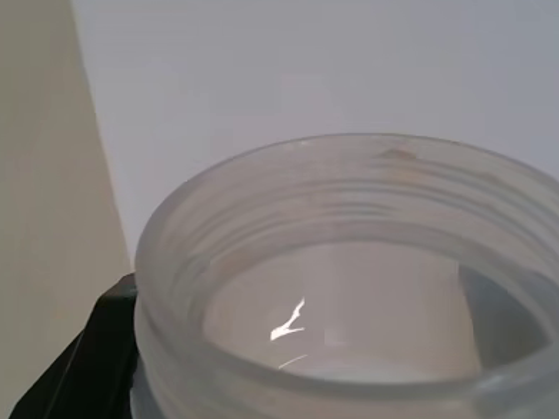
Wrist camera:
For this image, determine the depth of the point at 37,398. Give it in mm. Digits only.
63

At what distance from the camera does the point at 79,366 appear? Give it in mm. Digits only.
66

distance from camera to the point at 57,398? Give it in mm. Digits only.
63

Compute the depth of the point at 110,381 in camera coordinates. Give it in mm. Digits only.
64

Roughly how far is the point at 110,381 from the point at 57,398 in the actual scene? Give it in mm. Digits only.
6

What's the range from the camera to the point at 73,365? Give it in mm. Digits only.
66

